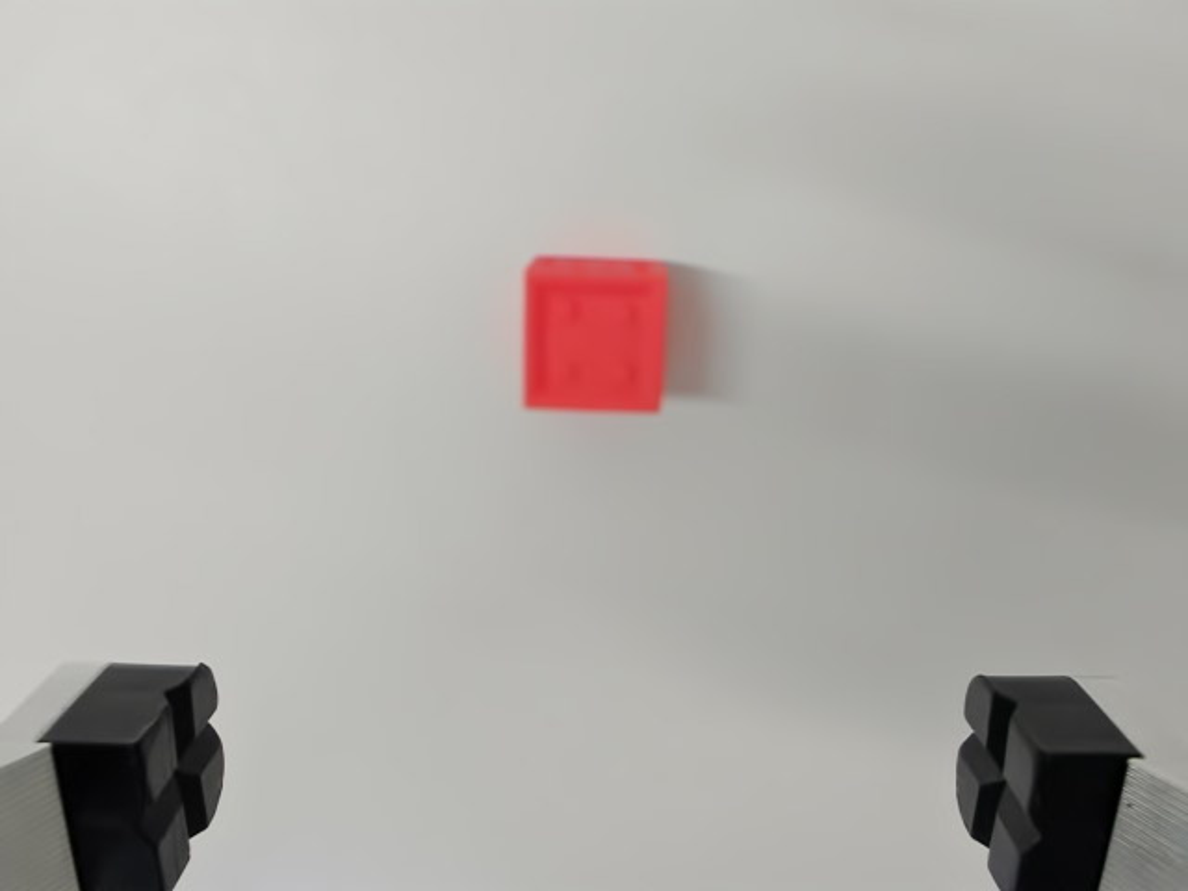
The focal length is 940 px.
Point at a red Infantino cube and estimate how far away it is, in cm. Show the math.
Position in the image: (596, 310)
Edges: (526, 332), (664, 337)
Apparent span = √((664 - 526)² + (337 - 332)²) = 138 px
True span ≈ 5.2 cm
Distance = focal length · true span / apparent span = 940 · 5.2 / 138 = 35.4 cm
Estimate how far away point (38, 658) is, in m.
0.448
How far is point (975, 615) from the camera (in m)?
0.443
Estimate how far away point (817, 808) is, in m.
0.473
